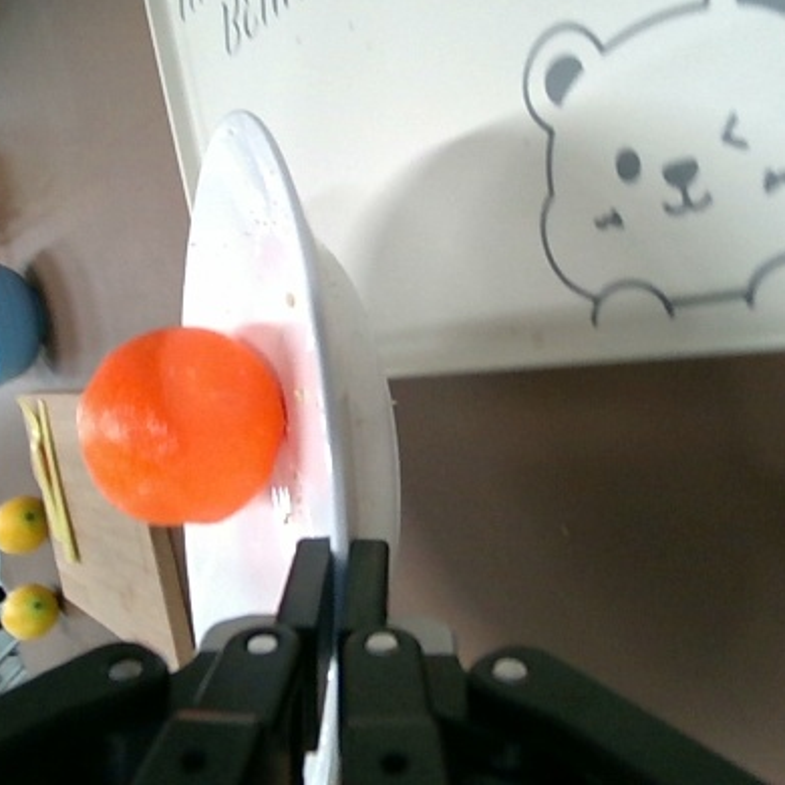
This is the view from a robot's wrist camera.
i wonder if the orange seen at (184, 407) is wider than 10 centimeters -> no
